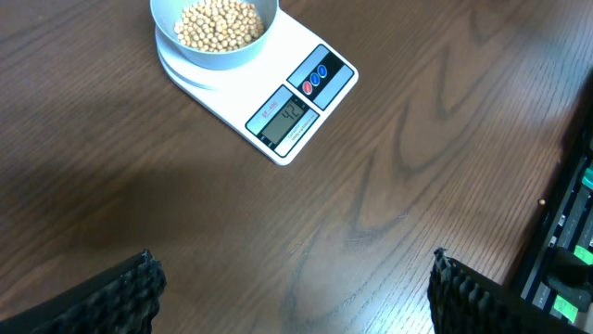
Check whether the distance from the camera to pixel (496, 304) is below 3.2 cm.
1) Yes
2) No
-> 2) No
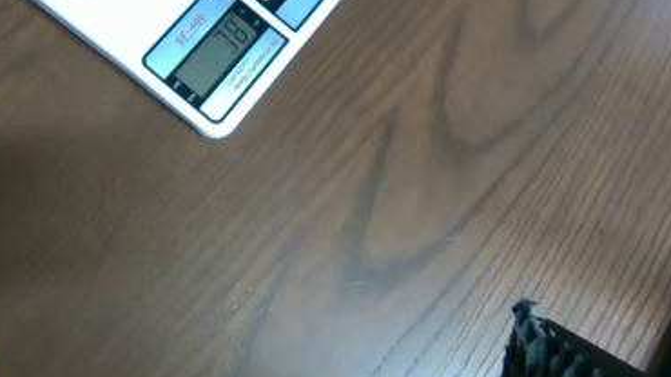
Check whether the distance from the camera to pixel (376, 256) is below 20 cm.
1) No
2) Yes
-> 1) No
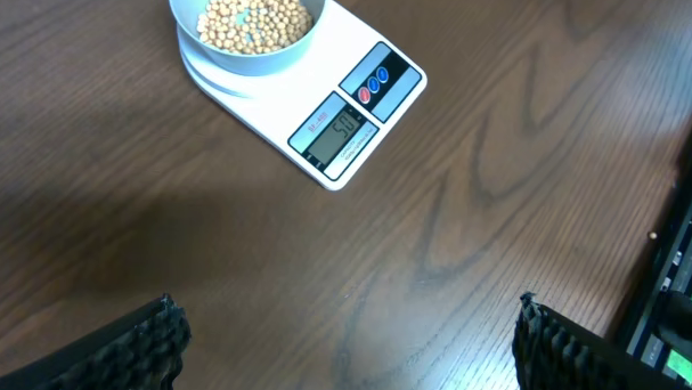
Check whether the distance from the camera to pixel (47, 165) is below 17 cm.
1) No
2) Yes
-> 1) No
